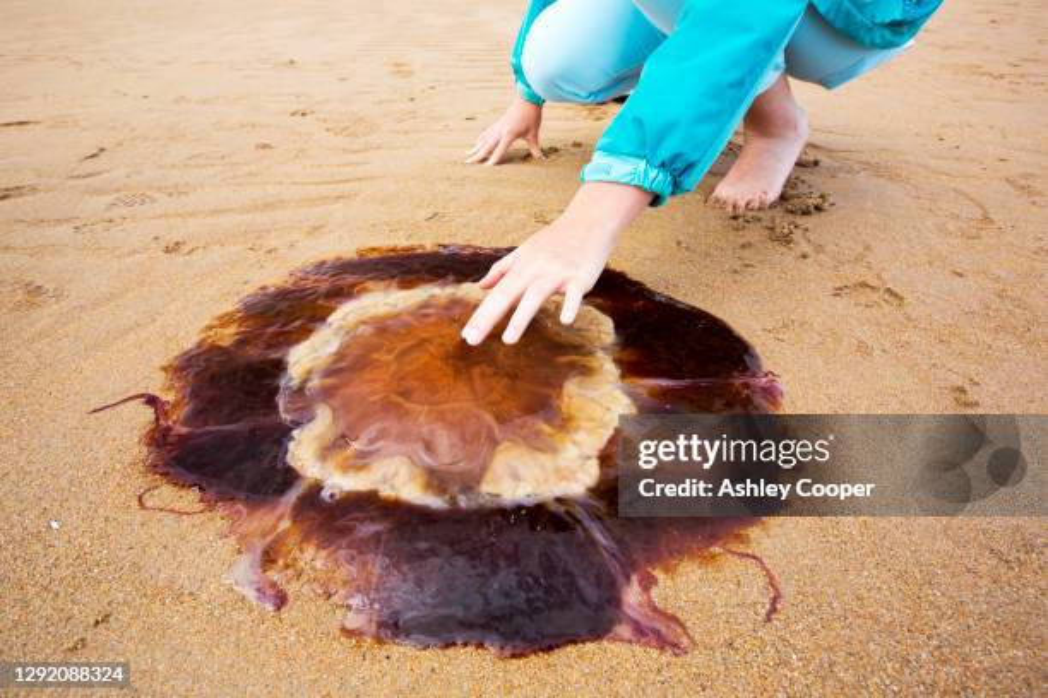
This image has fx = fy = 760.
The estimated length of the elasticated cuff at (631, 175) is 8.2 centimeters.
